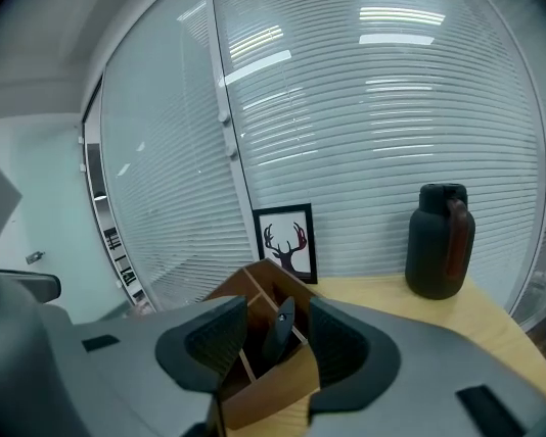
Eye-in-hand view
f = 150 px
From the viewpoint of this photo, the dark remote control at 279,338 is 8 centimetres away.
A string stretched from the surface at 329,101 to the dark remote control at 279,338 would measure 44 centimetres.
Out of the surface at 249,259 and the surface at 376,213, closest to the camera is the surface at 376,213.
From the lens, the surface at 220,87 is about 35 centimetres away.
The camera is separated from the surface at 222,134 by 42 centimetres.
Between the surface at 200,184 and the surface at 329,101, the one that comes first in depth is the surface at 329,101.
